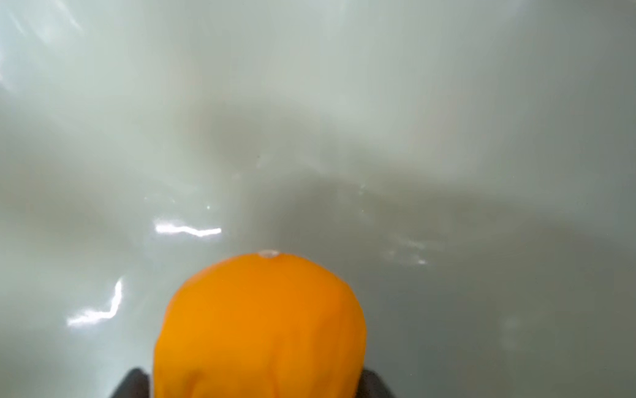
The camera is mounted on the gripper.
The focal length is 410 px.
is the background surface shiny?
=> yes, it's glossy and has some bright reflections on it.
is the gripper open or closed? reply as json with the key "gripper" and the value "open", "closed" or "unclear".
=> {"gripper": "unclear"}
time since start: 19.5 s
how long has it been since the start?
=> 19.5 seconds
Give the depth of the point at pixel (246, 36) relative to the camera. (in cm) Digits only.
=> 7.9
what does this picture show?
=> a blurry close-up of a rounded, bright orange thing at the bottom edge, with a shiny greyish-white surface behind it.
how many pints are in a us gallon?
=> there are 8 pints in a us gallon.
